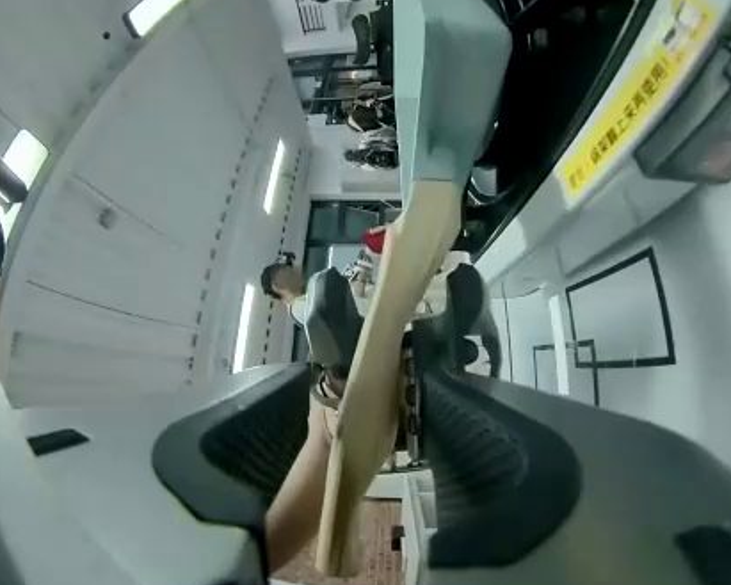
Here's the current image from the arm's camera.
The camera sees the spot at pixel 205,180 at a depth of 246 cm.
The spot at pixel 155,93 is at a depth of 150 cm.
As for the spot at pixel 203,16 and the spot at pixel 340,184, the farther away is the spot at pixel 340,184.
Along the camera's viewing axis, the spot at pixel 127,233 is 162 cm out.
